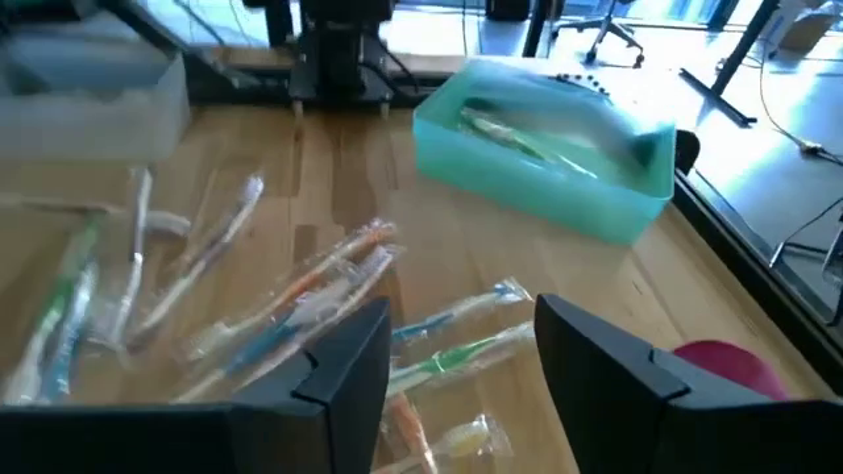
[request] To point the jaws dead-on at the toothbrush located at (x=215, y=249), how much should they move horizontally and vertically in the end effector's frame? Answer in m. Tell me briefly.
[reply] Shift 0.190 m left and 0.079 m down.
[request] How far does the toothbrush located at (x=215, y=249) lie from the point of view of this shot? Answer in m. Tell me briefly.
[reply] It's 0.353 m away.
